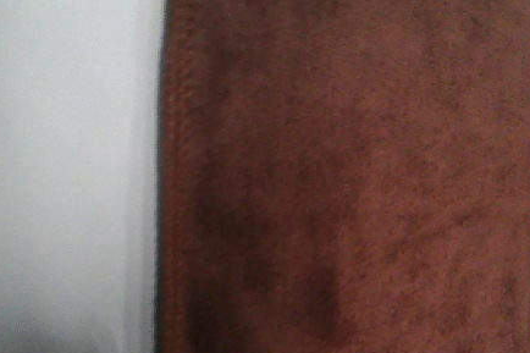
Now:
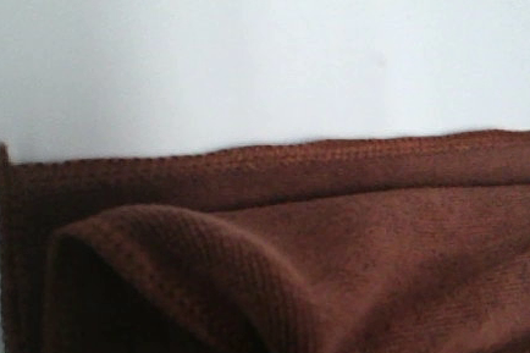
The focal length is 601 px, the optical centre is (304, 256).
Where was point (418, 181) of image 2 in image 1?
out of view
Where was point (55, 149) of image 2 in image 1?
out of view
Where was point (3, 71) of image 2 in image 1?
out of view
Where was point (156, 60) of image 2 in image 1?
out of view
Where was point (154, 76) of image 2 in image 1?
out of view
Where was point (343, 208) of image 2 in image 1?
out of view
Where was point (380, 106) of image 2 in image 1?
out of view
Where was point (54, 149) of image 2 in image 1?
out of view
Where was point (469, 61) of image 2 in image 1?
out of view
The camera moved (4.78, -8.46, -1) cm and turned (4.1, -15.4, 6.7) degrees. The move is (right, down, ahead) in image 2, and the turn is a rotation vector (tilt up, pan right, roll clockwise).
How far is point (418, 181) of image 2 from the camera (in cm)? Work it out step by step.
Match in image 1: out of view, so can't triangulate
Estimated depth ≈ 18.9 cm
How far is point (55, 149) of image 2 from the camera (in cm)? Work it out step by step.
Match in image 1: out of view, so can't triangulate
Estimated depth ≈ 13.6 cm
